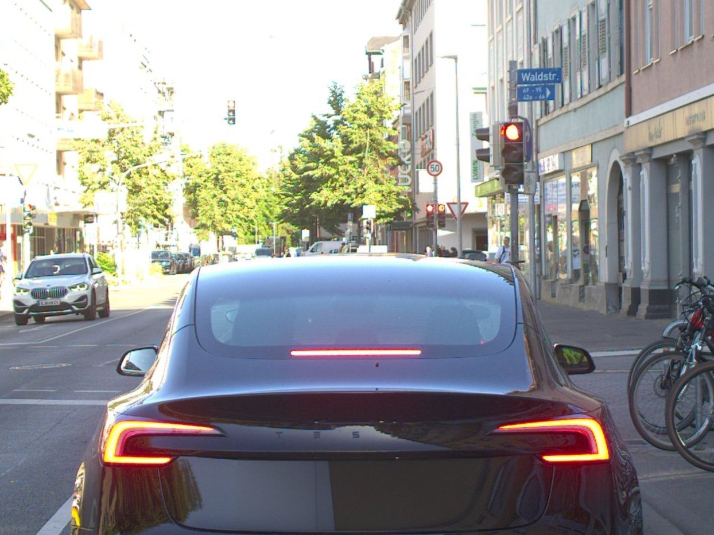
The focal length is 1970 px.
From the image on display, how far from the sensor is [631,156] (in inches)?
1648

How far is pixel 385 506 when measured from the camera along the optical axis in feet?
18.8

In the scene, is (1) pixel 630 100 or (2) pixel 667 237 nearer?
(2) pixel 667 237

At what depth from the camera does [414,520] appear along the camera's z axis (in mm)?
5695

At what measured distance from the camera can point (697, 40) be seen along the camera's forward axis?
34560 millimetres

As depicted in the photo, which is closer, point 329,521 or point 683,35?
point 329,521

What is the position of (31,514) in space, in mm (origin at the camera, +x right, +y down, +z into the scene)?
(-1820, 1370, 10980)

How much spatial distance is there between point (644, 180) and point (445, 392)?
33953mm

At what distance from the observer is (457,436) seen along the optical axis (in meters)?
5.73

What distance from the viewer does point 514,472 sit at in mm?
5708

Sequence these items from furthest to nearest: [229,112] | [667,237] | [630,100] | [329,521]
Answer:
[229,112] → [630,100] → [667,237] → [329,521]

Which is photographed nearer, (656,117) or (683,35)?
(683,35)

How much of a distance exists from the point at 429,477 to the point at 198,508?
0.68 metres

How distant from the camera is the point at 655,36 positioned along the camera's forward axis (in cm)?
3893

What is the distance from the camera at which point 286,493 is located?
574 centimetres

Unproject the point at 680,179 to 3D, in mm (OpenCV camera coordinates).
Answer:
(6118, -1647, 37244)

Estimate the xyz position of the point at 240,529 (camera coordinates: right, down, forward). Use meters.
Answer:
(-0.34, 0.76, 5.75)

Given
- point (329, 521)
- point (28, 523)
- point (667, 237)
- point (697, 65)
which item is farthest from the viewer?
point (667, 237)

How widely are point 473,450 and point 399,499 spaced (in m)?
0.26

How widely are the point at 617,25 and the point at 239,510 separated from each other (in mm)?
38131

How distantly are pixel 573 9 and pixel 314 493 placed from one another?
4597 centimetres

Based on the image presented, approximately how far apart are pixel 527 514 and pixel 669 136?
3161cm

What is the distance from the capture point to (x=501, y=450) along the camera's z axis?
18.9 ft
